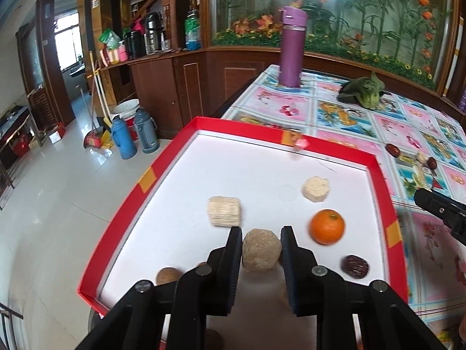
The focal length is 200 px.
To grasp the small cube @ <315, 189>, what opening width is needed (mm)?
Roughly 27 millimetres.
Give an estimate of the distance between the purple bottle @ <293, 18> and the small cube @ <315, 189>. In mm, please.
Roughly 423 millimetres.
